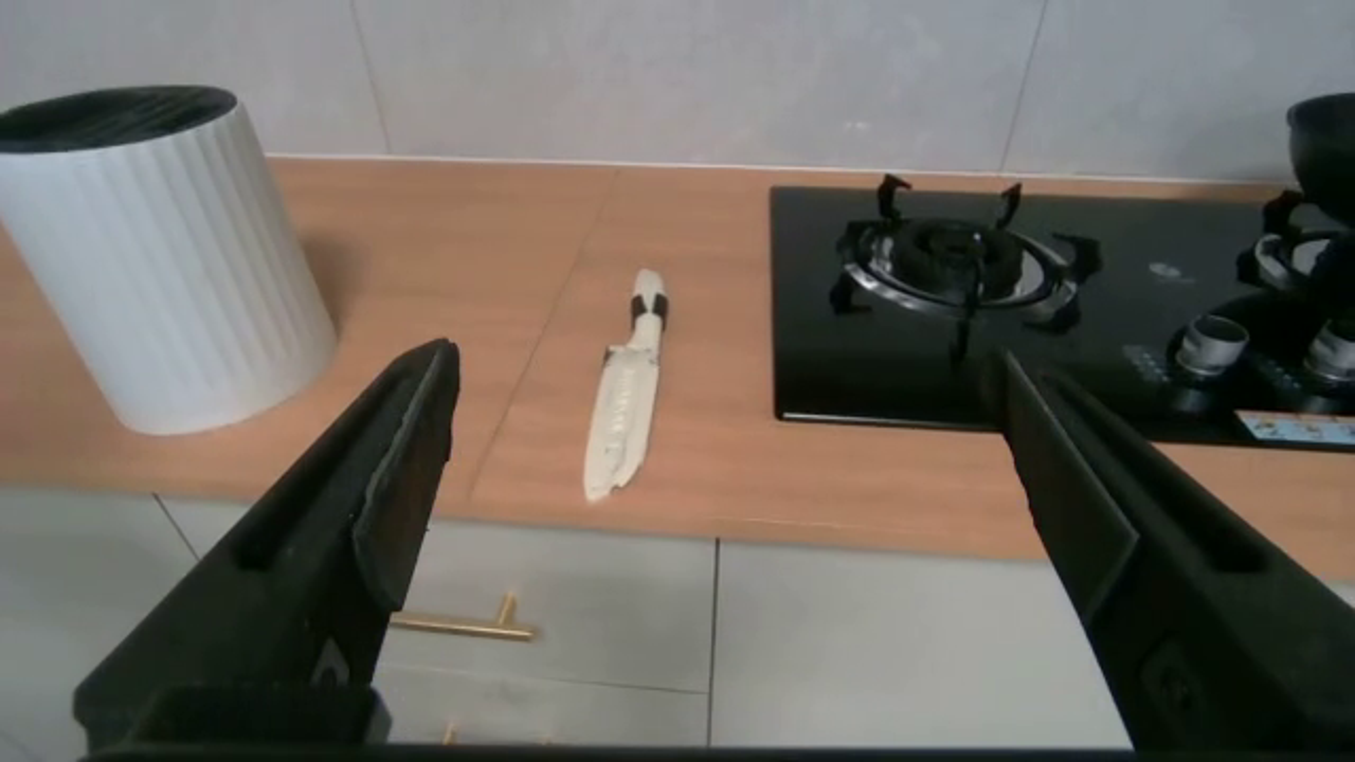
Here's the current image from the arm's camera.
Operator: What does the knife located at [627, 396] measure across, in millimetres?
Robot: ~36 millimetres
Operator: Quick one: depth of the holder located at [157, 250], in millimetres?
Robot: ~412 millimetres
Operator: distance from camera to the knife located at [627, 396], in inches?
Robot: ~17.6 inches
